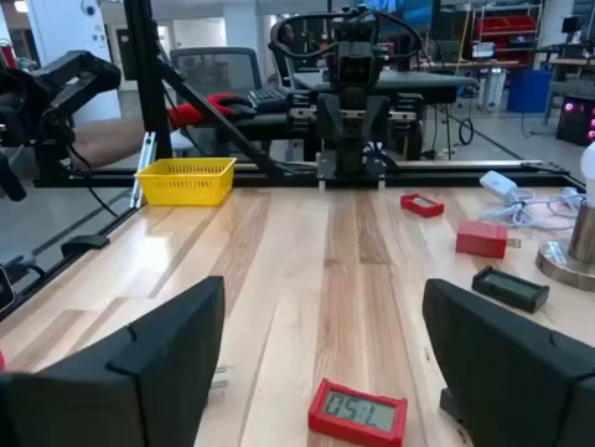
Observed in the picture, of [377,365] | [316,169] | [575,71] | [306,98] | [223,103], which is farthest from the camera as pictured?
[575,71]

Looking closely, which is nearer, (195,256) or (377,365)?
(377,365)

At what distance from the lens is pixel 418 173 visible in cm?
75.1

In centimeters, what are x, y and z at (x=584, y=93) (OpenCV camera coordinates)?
(284.5, -128.6, 404.0)

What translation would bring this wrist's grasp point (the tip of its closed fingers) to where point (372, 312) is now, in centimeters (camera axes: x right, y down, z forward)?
(6.5, 6.7, 28.5)

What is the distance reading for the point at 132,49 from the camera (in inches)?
26.62

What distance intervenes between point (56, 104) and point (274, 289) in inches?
23.18

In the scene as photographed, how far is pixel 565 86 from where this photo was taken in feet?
14.79

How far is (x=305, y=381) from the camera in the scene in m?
0.31

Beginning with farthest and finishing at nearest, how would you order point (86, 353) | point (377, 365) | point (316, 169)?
point (316, 169) > point (377, 365) > point (86, 353)

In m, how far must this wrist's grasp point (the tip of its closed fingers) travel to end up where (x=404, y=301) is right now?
0.32

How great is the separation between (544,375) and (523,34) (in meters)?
5.58

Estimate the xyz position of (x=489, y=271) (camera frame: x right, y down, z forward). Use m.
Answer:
(0.203, 0.051, 0.431)

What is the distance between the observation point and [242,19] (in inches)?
163.82

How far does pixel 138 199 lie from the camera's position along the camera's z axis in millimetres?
686

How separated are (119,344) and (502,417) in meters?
0.07

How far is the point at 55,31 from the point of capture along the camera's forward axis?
2924mm

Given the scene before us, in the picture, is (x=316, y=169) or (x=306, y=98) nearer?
(x=306, y=98)

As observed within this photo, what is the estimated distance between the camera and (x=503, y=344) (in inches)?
2.92

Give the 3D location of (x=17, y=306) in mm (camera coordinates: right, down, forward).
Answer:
(-293, 86, 412)

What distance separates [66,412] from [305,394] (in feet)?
0.93

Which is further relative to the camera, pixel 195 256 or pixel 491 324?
pixel 195 256

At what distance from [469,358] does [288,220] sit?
1.728 ft

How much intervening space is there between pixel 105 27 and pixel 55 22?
35.5 centimetres

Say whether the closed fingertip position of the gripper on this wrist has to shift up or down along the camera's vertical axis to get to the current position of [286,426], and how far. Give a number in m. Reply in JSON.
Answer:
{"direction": "down", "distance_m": 0.120}

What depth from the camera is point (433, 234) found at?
0.55 m

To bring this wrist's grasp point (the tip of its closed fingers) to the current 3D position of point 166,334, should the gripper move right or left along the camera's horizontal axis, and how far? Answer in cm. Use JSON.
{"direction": "left", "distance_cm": 3.1}
